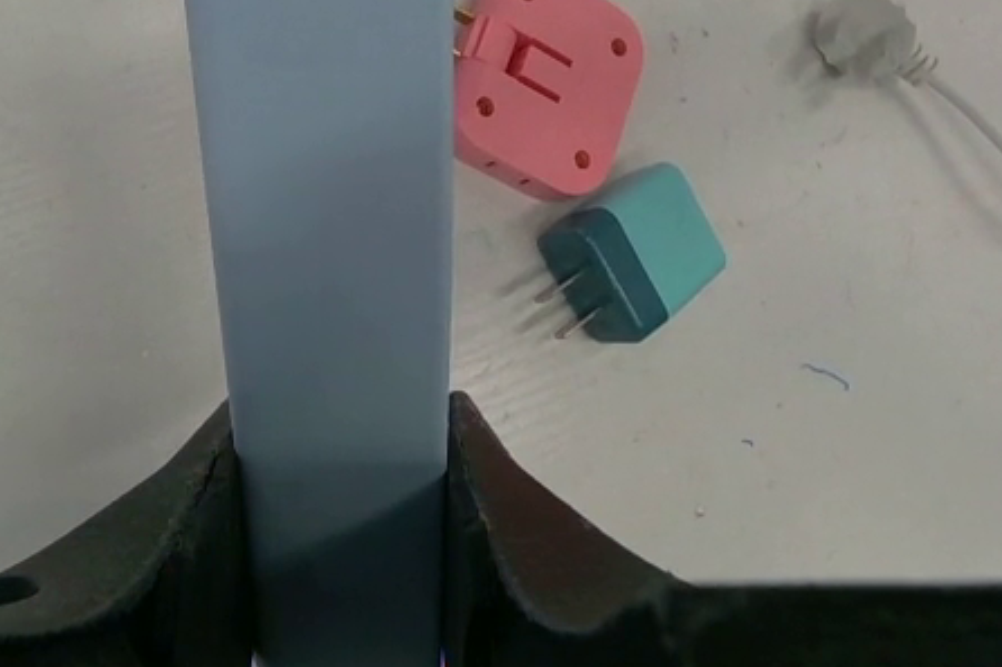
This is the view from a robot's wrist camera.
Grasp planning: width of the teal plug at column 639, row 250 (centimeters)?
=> 5 centimeters
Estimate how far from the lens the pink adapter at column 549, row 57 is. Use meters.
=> 0.26 meters
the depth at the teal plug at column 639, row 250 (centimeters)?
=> 26 centimeters
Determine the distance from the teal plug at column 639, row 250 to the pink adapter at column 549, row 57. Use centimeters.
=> 6 centimeters
